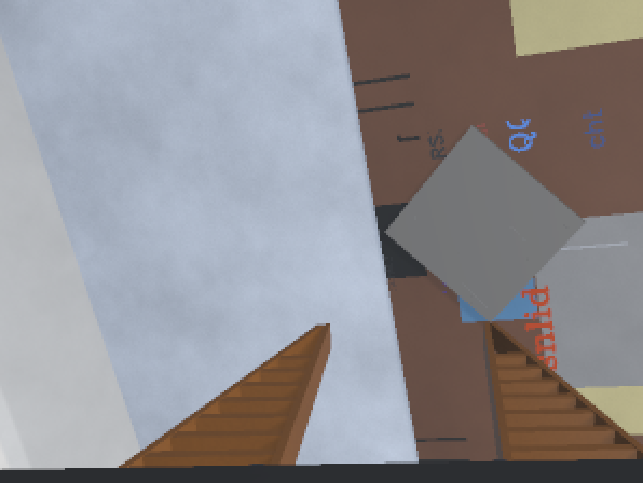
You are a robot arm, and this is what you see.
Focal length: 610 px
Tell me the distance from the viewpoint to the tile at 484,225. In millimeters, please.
Somewhere near 289 mm.
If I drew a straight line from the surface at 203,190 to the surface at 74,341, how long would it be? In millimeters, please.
Around 454 mm.
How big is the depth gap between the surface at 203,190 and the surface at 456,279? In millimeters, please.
by 50 mm
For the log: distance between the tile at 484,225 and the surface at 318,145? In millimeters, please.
The distance is about 94 mm.
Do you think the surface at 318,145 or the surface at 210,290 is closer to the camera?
the surface at 318,145
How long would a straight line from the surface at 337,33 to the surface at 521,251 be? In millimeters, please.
It's about 137 mm.
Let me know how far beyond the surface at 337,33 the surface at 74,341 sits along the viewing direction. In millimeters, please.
443 mm more distance.
